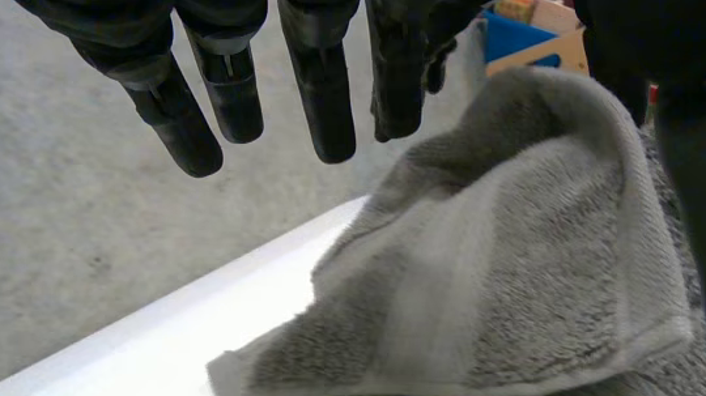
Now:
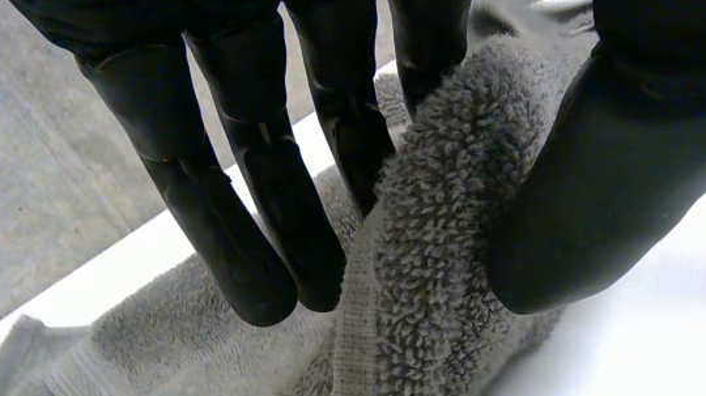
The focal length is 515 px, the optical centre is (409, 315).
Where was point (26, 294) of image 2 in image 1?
out of view
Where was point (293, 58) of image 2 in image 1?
[194, 215]
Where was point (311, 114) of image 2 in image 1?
[210, 273]
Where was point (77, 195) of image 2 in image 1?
out of view
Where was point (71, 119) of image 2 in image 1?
out of view
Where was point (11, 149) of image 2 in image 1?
out of view
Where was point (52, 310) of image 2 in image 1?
out of view
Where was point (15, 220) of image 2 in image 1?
out of view
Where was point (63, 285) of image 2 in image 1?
out of view
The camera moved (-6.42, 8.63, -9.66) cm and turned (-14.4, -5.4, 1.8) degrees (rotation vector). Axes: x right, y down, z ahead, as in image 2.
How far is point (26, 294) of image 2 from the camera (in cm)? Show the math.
Match in image 1: out of view, so can't triangulate
Depth by eye ≈ 60.1 cm
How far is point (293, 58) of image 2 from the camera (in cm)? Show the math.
Match in image 1: (194, 215)
Lens distortion: small
With the camera's turn undone = (194, 215) rotated by (14.4, 5.4, -1.8) degrees = (229, 84)
Disparity in x = 229 − 293 = -64 px
Pixels from centre = 229 − 409 = -180 px
Depth = (focal length × move right − pixels from centre × move ahead) / disparity = (515 × (-6.42) − (-180) × (-9.66)) / (-64) = (-3306.3 − 1738.8) / (-64) = -5045.1 / (-64) = 78.8 cm
